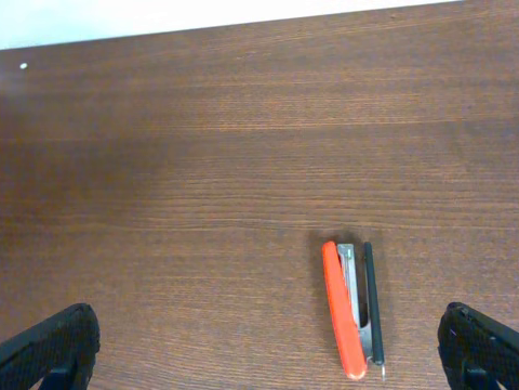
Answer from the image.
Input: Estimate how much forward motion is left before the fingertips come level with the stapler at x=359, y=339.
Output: approximately 4.7 in
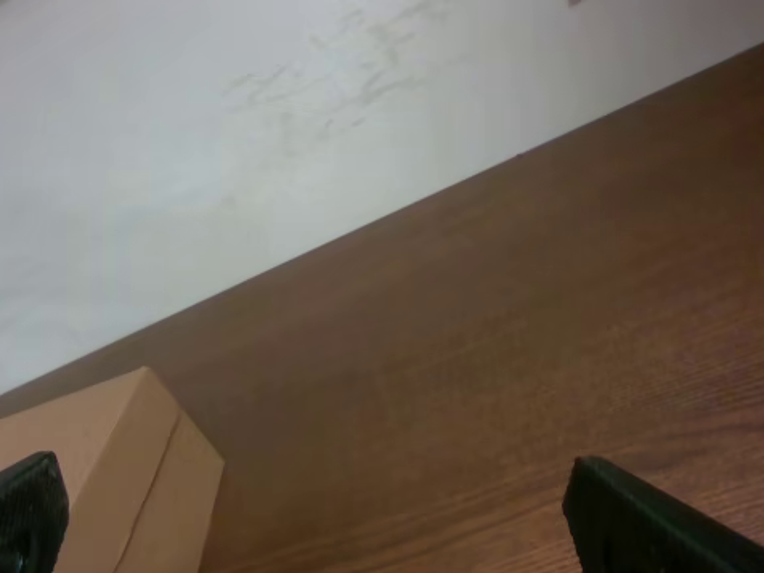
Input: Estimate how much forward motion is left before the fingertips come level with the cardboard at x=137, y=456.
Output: approximately 6.1 in
